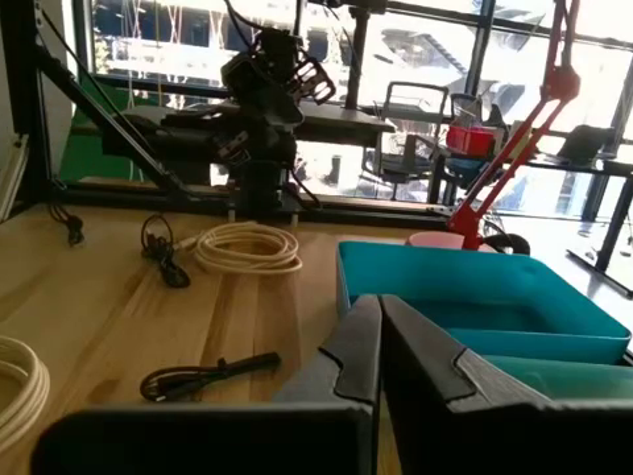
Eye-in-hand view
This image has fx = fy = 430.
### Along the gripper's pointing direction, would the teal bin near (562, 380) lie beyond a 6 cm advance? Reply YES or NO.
YES.

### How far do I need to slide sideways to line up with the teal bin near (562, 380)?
Something like 14.9 cm right.

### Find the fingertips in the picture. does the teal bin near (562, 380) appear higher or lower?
The teal bin near (562, 380) is lower in the picture.

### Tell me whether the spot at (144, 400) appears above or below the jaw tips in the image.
The spot at (144, 400) appears below the jaw tips in the image.

